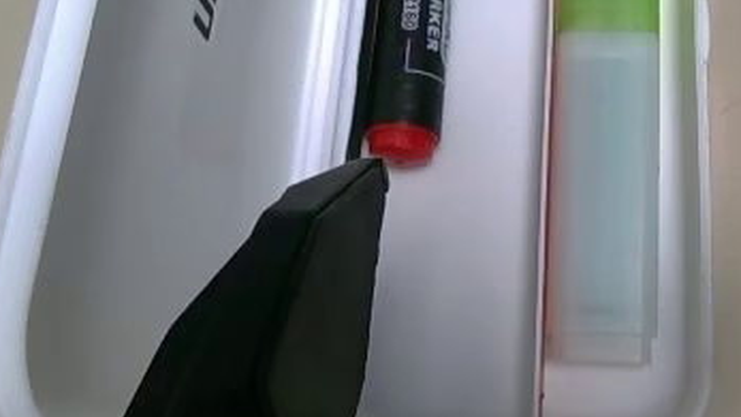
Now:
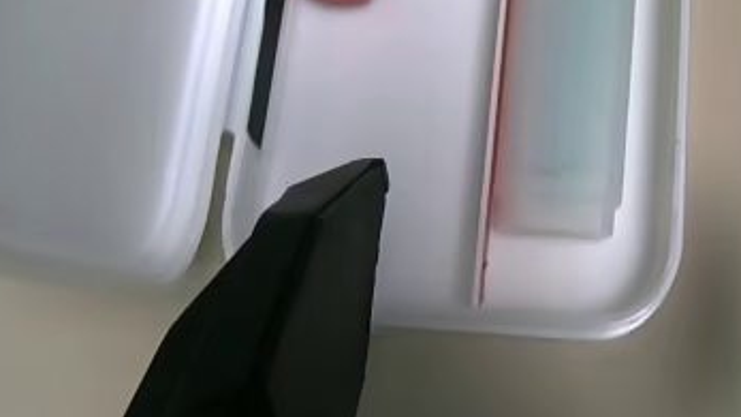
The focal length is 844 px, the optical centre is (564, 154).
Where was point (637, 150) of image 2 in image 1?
[669, 284]
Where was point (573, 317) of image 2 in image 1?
out of view
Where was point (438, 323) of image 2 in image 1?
out of view
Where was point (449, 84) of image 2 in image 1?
[502, 235]
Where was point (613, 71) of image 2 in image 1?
[644, 216]
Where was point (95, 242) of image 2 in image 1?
hidden
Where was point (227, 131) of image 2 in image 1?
hidden
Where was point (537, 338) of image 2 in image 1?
out of view
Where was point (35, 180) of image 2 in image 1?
hidden
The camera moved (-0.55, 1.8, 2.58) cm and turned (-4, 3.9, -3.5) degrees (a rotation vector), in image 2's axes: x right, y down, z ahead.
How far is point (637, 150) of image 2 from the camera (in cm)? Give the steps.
In image 1: (669, 284)
Lens distortion: small
Without the rotation = (669, 284) rotated by (4, -3.9, 3.5) degrees = (604, 228)
Parallax in y = 228 - 150 = 78 px
Pixels from centre = 228 - 154 = 74 px
Depth = (focal length · move down - pixels from centre · move ahead) / parallax = (844 · 1.8 - 74 · 2.58) / 78 = (1519.2 - 190.92) / 78 = 1328.28 / 78 = 17.0 cm
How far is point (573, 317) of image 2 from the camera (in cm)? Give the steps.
In image 1: out of view, so can't triangulate
Depth by eye ≈ 16.1 cm
